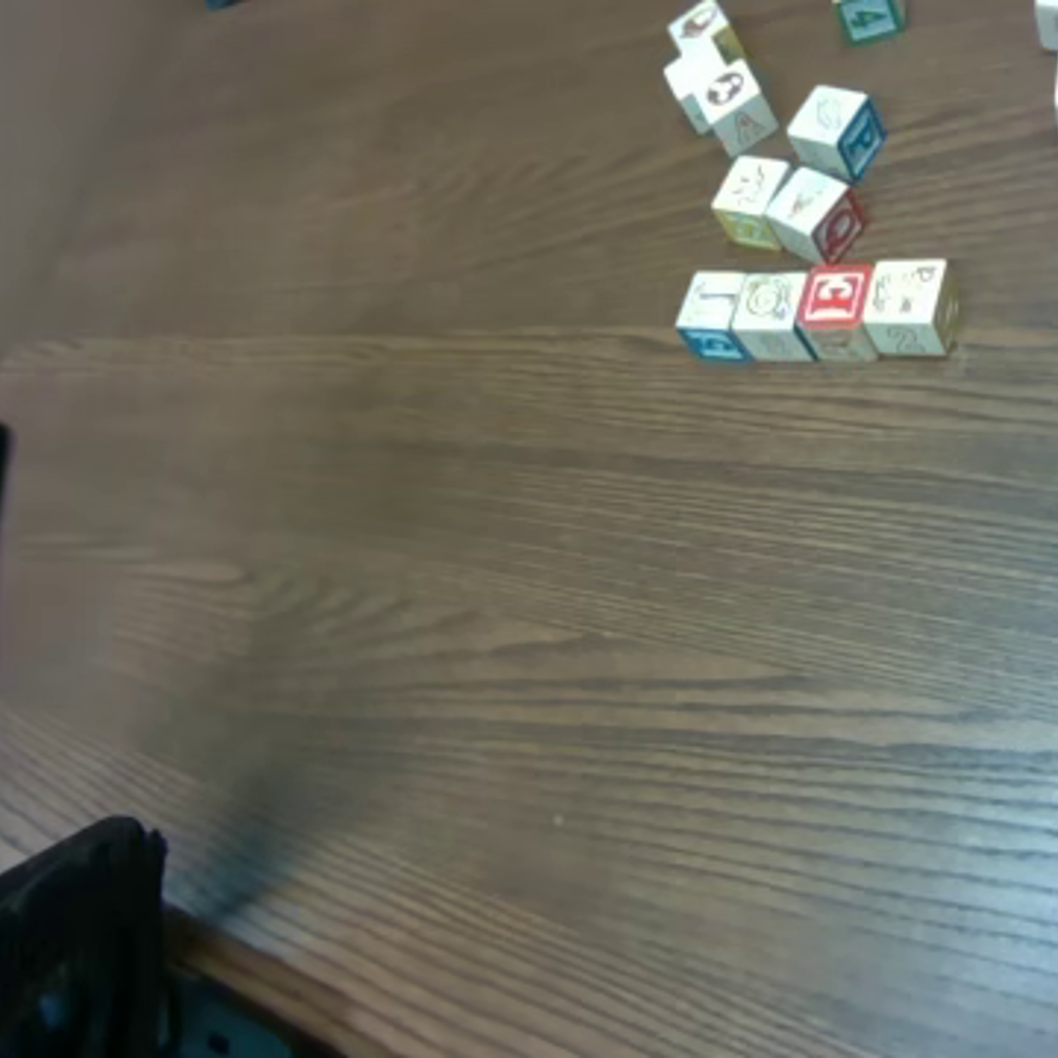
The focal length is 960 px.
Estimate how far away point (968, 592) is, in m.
0.365
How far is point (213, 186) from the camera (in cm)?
78.9
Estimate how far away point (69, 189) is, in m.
0.905
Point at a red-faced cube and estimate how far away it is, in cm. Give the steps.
Position in the image: (836, 280)
Endpoints: (839, 265), (839, 360)
Size in the image = 360 - 265 = 95 px
Physical size ≈ 4.0 cm
Distance from the camera = focal length · physical size / size in the image = 960 · 4.0 / 95 = 40.4 cm
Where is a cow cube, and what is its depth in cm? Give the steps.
Position in the image: (836, 130)
Endpoints: (800, 111), (876, 149)
Size in the image = √((876 - 800)² + (149 - 111)²) = 85 px
Physical size ≈ 4.1 cm
Distance from the camera = focal length · physical size / size in the image = 960 · 4.1 / 85 = 46.3 cm
